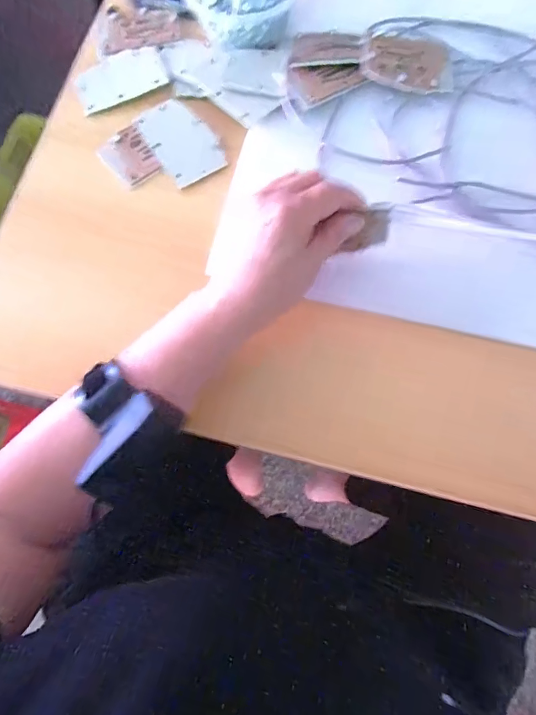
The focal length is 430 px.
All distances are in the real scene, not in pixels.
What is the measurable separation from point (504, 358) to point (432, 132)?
21.7 centimetres

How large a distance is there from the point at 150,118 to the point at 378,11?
0.853ft

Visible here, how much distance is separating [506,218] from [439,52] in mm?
178

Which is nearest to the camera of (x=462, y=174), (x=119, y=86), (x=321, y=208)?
(x=321, y=208)

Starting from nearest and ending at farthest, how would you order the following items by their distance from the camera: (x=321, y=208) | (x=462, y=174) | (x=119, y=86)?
(x=321, y=208)
(x=462, y=174)
(x=119, y=86)

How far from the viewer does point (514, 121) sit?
0.390m

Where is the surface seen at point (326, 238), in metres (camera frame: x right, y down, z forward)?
(0.040, -0.082, 0.299)

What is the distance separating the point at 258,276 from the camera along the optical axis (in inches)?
11.17

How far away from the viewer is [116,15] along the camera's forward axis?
1.445 feet

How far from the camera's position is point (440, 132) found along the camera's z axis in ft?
1.264

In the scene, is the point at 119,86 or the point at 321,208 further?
the point at 119,86

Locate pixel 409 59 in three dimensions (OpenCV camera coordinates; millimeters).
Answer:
(129, -273, 396)

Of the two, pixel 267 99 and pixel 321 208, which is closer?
pixel 321 208

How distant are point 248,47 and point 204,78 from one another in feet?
0.166

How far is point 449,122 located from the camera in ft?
1.270

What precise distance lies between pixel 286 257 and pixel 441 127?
224 mm

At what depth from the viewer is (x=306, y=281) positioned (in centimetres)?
30.4

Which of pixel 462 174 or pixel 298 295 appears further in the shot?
pixel 462 174

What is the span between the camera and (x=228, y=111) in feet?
1.294

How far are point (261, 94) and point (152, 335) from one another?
254 millimetres

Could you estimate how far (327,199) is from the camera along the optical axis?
0.919 ft

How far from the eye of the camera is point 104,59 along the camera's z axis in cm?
42.6

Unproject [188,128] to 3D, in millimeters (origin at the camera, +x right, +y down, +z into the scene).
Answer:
(-73, -213, 402)
